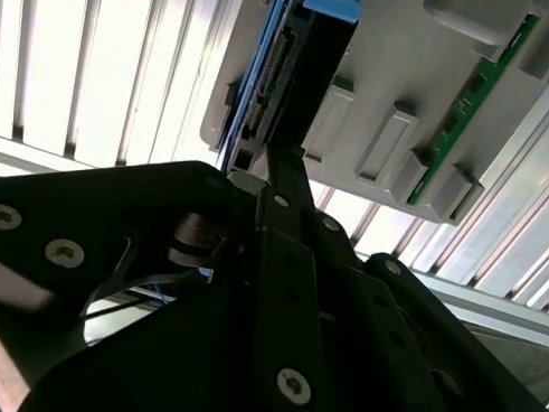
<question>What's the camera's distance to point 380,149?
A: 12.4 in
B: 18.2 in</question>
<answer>A</answer>
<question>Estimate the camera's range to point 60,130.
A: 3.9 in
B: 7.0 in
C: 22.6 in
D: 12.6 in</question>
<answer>D</answer>
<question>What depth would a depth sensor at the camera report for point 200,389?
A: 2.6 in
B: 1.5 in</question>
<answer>A</answer>
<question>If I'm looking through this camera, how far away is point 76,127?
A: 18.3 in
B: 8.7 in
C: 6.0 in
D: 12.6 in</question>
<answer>D</answer>
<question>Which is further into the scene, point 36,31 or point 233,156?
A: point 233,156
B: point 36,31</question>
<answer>B</answer>
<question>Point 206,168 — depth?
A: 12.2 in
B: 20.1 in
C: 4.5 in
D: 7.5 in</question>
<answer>C</answer>
